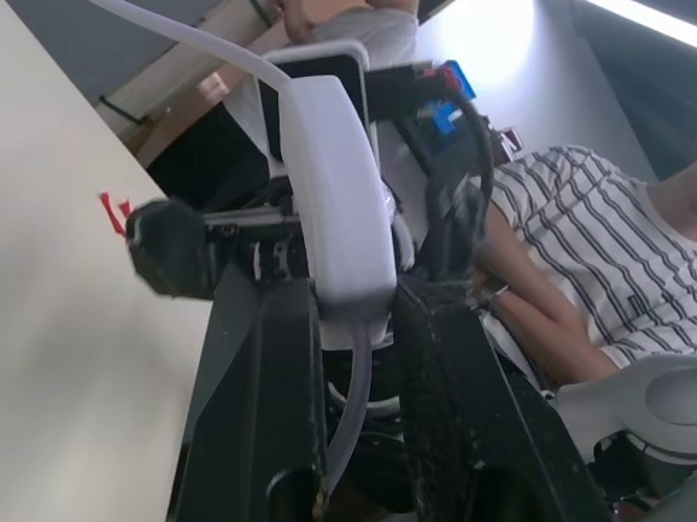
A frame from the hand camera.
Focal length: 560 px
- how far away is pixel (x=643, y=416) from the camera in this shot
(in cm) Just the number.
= 31.4
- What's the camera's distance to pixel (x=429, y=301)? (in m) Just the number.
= 0.084
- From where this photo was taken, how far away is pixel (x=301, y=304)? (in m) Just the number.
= 0.081
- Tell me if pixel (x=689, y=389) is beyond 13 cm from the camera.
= yes
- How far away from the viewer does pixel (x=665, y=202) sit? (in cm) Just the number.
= 98.1
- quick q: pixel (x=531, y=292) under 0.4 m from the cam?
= no
